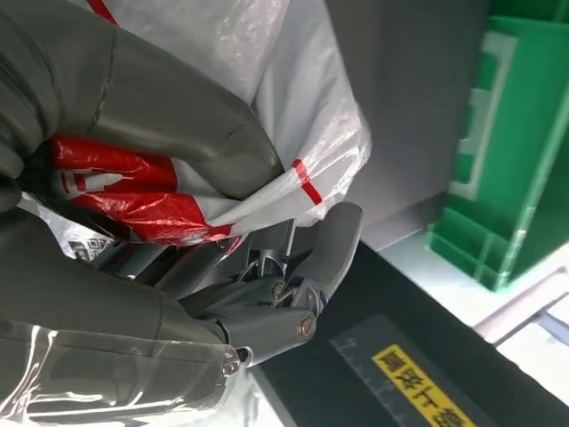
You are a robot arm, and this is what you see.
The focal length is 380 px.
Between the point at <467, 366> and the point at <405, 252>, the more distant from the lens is the point at <405, 252>.
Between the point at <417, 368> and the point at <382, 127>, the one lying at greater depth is the point at <382, 127>.
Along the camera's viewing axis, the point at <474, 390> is 23.7 cm out.
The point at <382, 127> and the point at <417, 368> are 19.6 cm apart.
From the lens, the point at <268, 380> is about 25.4 cm away.
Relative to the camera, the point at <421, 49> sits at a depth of 31.6 cm.
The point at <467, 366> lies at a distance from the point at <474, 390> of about 1.7 cm.
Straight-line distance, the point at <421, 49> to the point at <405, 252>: 26.1 cm.
